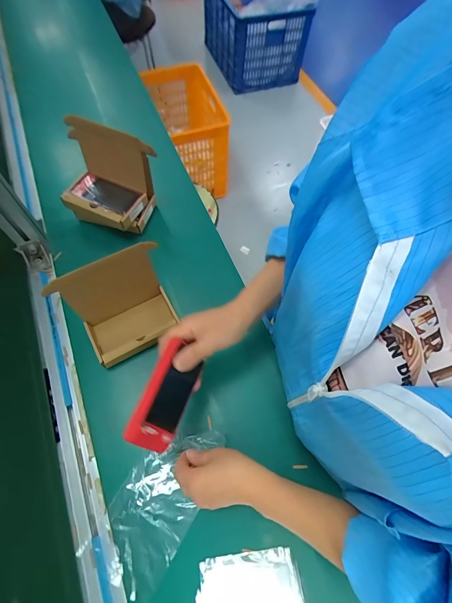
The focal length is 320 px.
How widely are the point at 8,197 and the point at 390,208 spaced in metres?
0.52

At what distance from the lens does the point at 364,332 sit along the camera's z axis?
0.20 m

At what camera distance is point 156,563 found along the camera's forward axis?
0.39m

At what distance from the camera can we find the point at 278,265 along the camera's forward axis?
1.307ft

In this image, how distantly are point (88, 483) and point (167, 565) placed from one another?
14.3 centimetres

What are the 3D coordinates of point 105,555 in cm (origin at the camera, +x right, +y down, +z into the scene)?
(-14.8, 31.1, 39.1)

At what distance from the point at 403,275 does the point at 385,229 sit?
0.090 ft

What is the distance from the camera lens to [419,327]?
179 millimetres

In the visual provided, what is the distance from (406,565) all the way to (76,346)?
465 millimetres

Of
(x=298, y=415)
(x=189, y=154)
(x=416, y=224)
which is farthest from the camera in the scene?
(x=189, y=154)

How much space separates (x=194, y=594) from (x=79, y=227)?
606mm

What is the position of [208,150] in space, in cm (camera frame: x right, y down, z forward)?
(-9.2, -78.2, 165.0)

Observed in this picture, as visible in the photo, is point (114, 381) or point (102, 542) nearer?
point (102, 542)

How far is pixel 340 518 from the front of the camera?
303 millimetres

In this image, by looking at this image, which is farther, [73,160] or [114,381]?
[73,160]

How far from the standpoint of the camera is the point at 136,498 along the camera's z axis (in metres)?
0.41

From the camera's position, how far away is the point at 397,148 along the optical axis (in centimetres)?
17.6

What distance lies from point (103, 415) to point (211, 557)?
234 mm

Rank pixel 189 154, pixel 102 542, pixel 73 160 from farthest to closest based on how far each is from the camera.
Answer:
1. pixel 189 154
2. pixel 73 160
3. pixel 102 542

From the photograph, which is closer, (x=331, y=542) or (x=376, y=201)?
(x=376, y=201)

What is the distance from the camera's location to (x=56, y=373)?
49.3 centimetres

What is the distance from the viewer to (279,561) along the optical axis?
38.8 cm

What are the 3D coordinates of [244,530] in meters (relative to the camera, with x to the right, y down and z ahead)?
(0.023, 0.291, 0.407)
